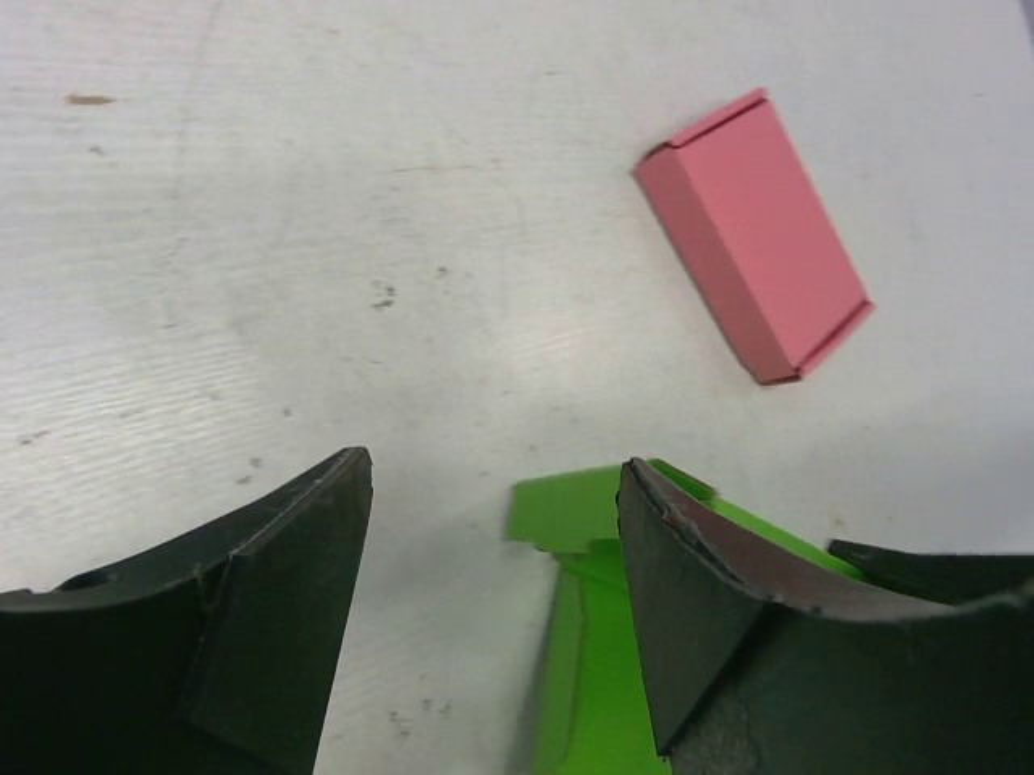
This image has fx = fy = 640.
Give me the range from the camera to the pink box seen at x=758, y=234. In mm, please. Approx. 302mm.
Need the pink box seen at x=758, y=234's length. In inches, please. Approx. 5.0in.
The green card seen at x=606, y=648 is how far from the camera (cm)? Approx. 23.6cm.
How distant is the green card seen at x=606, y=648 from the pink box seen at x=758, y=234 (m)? Approx. 0.201m.
